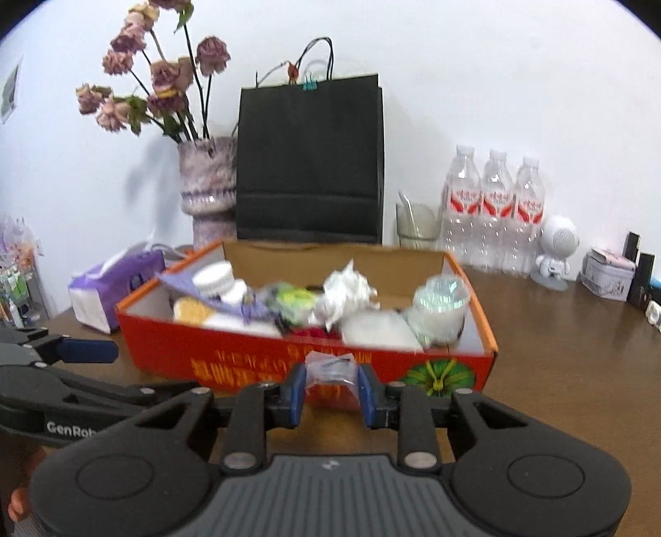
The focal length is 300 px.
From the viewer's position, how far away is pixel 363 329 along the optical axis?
276 mm

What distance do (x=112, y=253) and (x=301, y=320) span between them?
2.965 feet

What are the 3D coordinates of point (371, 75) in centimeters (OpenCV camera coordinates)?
(6.2, -33.6, 37.3)

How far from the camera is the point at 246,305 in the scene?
0.280m

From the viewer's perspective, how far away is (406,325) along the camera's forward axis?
28.4 centimetres

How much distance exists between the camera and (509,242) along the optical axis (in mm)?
490

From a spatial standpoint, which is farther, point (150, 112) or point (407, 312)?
point (150, 112)

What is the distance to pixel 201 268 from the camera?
39.5cm

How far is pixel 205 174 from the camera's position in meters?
0.511

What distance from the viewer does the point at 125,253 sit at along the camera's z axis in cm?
33.3

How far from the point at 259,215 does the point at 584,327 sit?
57.1 cm

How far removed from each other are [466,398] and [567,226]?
1.764 feet

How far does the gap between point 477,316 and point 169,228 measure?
77.8cm

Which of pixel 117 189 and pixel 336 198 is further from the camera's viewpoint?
pixel 117 189

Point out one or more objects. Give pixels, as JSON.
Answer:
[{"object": "red box", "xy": [288, 364]}, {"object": "small clear packet", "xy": [330, 369]}]

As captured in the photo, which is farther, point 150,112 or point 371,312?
point 150,112

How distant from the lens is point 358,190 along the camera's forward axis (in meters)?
0.460

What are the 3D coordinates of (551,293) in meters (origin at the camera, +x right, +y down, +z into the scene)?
(0.394, -0.009, 0.447)
